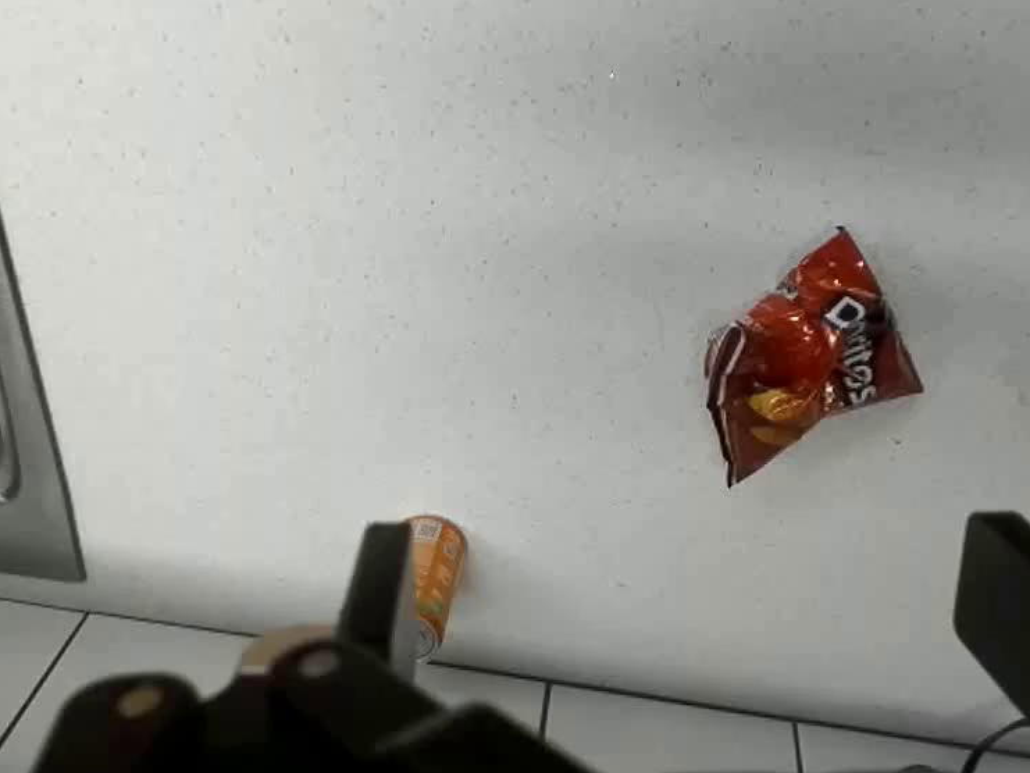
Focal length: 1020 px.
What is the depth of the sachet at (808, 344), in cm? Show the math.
True span ≈ 11.6 cm
Endpoints: (706, 396), (889, 305)
Span in pixels = √((889 - 706)² + (396 - 305)²) = 204 px
Distance from the camera = focal length · true span / span in pixels = 1020 · 11.6 / 204 = 58.0 cm
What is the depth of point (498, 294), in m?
0.639
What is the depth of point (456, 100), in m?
0.576
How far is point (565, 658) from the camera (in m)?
0.810
